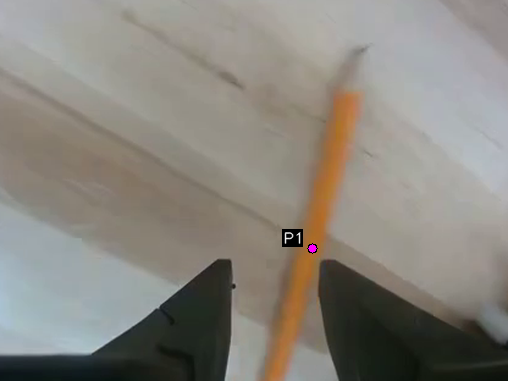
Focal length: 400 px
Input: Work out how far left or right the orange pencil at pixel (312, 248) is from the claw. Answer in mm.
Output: 15 right
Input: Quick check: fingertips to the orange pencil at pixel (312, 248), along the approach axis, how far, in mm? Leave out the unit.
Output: 28
